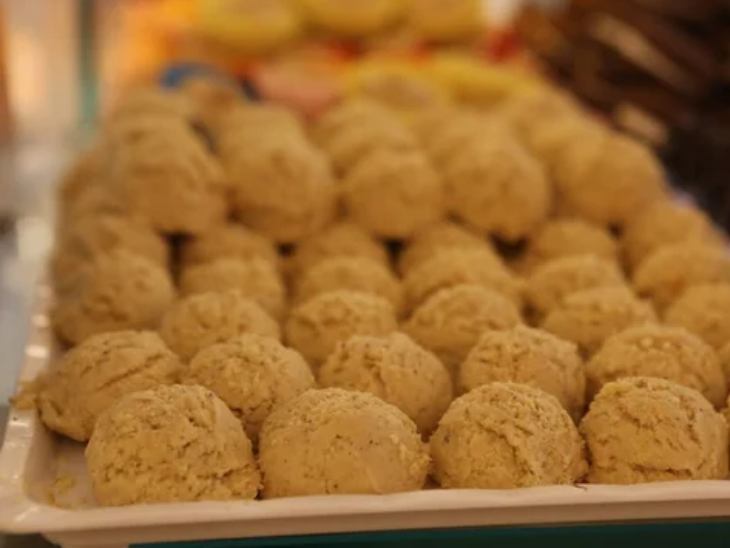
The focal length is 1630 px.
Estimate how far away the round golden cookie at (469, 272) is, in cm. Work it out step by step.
Endpoints: (402, 286), (515, 277)
Actual size ≈ 3.4 cm
Apparent size = √((515 - 402)² + (286 - 277)²) = 113 px
Depth = focal length × actual size / apparent size = 1630 × 3.4 / 113 = 49.0 cm
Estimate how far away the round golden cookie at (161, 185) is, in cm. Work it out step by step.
Endpoints: (112, 177), (224, 177)
Actual size ≈ 3.5 cm
Apparent size = 224 - 112 = 112 px
Depth = focal length × actual size / apparent size = 1630 × 3.5 / 112 = 50.9 cm
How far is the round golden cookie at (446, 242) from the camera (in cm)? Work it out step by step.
Endpoints: (398, 264), (489, 242)
Actual size ≈ 3.1 cm
Apparent size = √((489 - 398)² + (264 - 242)²) = 94 px
Depth = focal length × actual size / apparent size = 1630 × 3.1 / 94 = 53.8 cm
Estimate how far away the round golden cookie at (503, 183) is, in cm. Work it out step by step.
Endpoints: (446, 189), (551, 189)
Actual size ≈ 3.5 cm
Apparent size = 551 - 446 = 105 px
Depth = focal length × actual size / apparent size = 1630 × 3.5 / 105 = 54.3 cm
